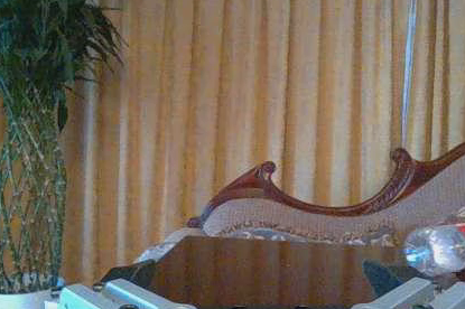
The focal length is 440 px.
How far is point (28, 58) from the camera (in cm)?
175.6
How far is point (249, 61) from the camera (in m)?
2.426
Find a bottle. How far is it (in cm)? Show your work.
Pixel: (436, 250)
Endpoints: (457, 224), (463, 269)
Apparent size = √((463 - 457)² + (269 - 224)²) = 45 px
Real size ≈ 6.2 cm
Depth = focal length · real size / apparent size = 440 · 6.2 / 45 = 60.6 cm
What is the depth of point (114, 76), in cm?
250.3
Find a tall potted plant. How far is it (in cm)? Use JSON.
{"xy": [24, 13], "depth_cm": 173.6}
